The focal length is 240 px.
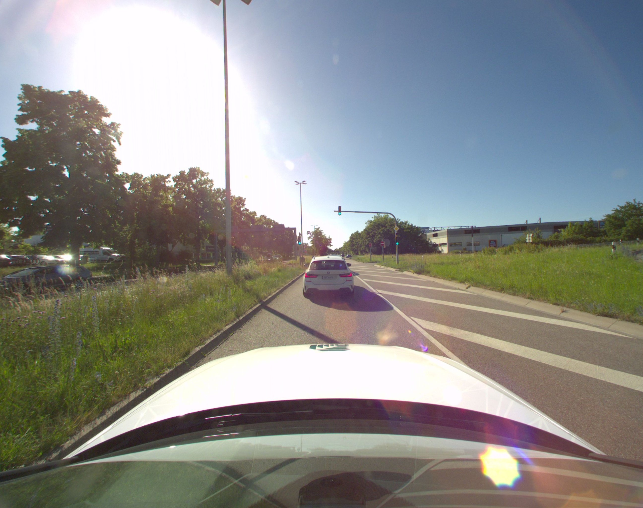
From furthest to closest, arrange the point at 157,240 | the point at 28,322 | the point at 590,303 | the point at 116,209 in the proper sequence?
the point at 157,240
the point at 116,209
the point at 590,303
the point at 28,322

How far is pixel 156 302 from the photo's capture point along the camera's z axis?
5230mm

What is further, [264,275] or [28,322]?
[264,275]

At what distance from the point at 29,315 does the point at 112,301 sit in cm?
119

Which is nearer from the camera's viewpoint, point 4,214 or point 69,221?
point 4,214

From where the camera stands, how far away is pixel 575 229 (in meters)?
51.1

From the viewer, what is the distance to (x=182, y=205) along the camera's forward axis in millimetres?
33082

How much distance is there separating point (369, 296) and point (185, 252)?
5107 centimetres

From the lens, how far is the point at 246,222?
60793mm

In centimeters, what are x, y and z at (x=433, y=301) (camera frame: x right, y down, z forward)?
(336, 151, 754)

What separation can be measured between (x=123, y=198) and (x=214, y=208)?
17831mm

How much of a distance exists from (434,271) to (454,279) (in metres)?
2.97

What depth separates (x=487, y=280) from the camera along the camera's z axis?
30.9ft

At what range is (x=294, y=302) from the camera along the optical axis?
7.70 metres

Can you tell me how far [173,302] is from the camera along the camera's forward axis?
5723 mm

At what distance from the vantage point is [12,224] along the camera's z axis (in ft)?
61.7

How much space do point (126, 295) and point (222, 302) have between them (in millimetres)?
1986

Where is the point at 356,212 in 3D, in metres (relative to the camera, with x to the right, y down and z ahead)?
(2.98, -3.84, 23.24)

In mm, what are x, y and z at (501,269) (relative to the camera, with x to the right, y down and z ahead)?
(8651, 849, 11862)

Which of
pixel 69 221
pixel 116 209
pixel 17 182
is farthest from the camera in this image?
pixel 116 209

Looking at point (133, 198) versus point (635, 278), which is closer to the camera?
point (635, 278)

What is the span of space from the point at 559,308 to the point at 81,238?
107 feet

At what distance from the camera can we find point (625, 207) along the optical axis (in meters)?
48.1
